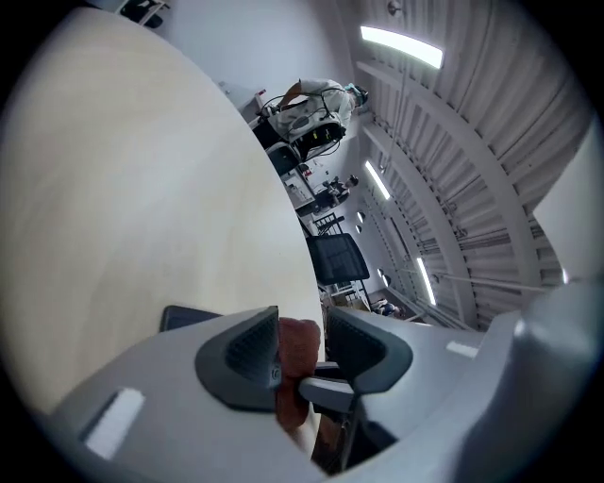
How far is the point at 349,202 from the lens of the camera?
445.5 cm

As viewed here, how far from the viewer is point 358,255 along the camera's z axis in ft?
3.568

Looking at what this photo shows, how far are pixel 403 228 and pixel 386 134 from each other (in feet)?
8.504

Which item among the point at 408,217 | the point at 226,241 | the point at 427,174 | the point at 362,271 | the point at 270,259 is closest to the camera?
the point at 226,241

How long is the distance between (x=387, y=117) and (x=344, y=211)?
9.511 feet

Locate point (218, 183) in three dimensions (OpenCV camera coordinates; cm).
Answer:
(-14.3, -9.6, 21.6)

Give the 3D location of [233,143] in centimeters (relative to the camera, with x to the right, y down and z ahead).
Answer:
(-18.2, -25.4, 31.7)

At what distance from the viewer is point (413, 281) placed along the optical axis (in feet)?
11.710

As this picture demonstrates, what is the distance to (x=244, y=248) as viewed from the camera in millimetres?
226

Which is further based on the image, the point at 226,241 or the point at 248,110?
the point at 248,110

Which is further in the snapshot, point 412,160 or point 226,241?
point 412,160

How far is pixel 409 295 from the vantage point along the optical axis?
143.72 inches

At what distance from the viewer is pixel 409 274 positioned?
366.7 cm

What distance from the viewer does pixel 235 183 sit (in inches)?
10.46

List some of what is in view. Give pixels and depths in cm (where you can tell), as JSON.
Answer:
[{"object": "cloth", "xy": [296, 351]}, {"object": "calculator", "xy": [188, 317], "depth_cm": 10.0}]

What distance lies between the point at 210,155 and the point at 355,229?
4595mm

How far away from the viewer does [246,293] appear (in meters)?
0.189

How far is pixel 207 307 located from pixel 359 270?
1034 millimetres
